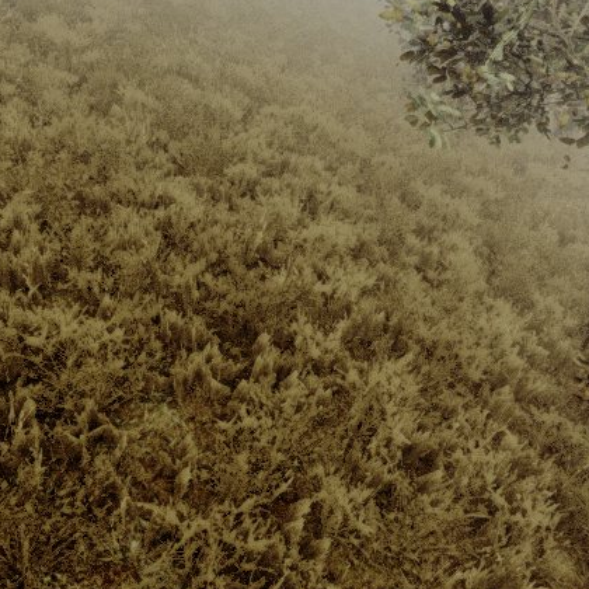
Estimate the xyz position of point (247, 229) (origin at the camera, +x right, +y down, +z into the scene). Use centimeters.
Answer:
(-45, -66, 435)

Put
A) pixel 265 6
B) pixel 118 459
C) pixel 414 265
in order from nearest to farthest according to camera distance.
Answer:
pixel 118 459 < pixel 414 265 < pixel 265 6

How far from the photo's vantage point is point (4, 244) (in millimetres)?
4071

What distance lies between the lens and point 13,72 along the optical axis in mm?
5810

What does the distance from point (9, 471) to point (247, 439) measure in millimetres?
1351

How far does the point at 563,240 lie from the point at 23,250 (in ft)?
24.3

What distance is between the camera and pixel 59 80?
6.19 meters

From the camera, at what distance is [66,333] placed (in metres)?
2.91

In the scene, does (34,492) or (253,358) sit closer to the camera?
(34,492)

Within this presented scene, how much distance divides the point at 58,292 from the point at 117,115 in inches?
121

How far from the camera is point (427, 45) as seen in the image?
4.51 m

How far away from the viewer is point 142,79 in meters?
7.34

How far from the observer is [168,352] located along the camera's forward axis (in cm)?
369

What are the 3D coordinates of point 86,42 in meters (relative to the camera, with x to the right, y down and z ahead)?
(-3.41, -4.15, 7.05)

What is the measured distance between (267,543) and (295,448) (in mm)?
717

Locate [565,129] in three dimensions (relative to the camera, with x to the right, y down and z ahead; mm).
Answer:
(6930, -4228, 10832)

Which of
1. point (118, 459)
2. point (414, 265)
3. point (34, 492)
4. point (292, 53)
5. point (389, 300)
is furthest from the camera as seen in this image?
point (292, 53)

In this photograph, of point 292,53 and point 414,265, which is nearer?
point 414,265

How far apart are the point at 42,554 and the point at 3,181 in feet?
10.2

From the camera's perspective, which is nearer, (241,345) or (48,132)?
(241,345)

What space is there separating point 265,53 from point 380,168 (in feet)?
18.9

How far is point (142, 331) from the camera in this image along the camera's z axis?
127 inches

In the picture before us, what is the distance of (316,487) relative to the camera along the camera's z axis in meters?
3.20
